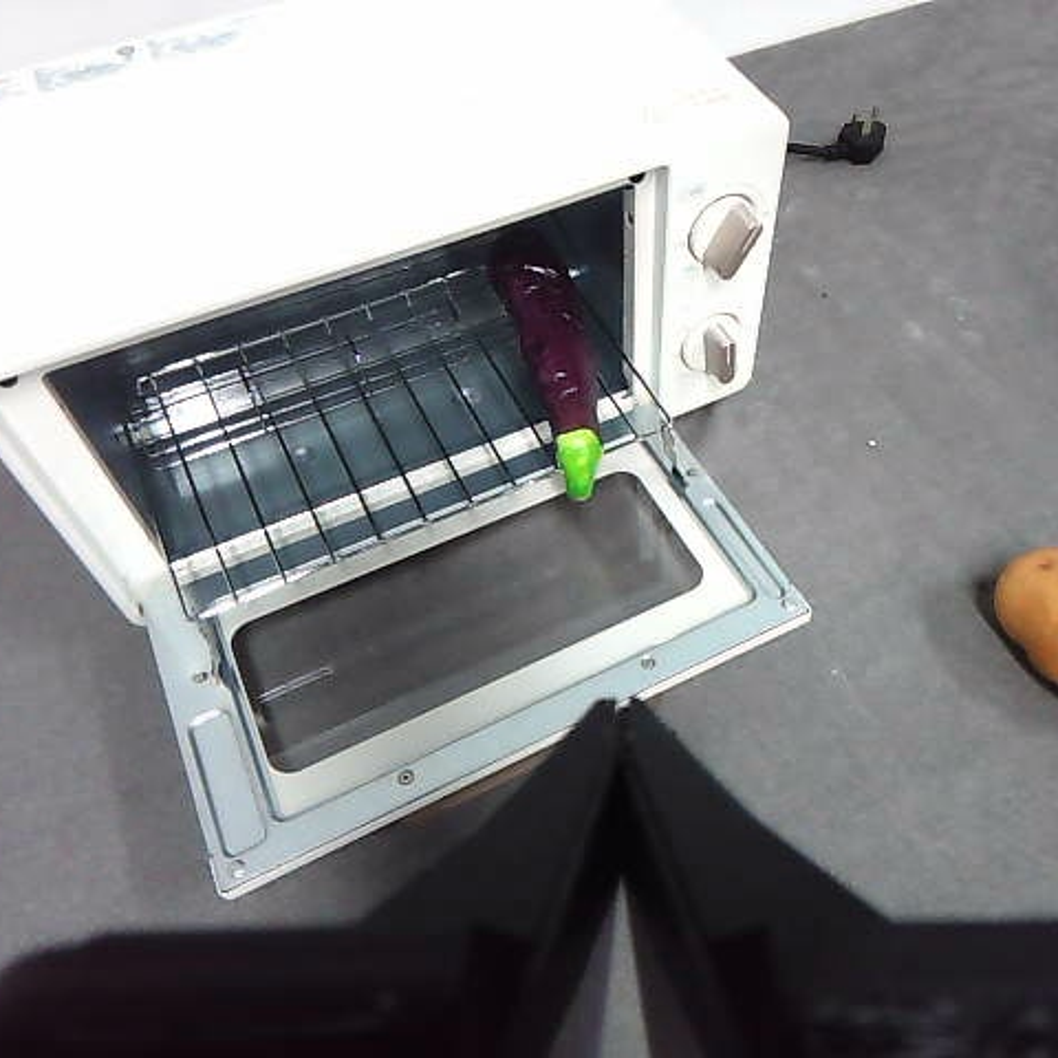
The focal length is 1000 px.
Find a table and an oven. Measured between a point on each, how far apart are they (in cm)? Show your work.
Table: pixel (953, 287), depth ~ 68.7 cm
Oven: pixel (292, 157), depth ~ 43.7 cm
Gap across the image ~ 37.1 cm
Depth gap = 68.7 - 43.7 = 25.0 cm
Total distance = sqrt(gap across the image**2 + depth gap**2) = sqrt(37.1**2 + 25.0**2) = 44.7 cm
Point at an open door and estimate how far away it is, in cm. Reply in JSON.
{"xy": [470, 638], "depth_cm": 53.3}
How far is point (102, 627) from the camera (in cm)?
53.9
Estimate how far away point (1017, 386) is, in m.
0.634
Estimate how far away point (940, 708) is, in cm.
50.6
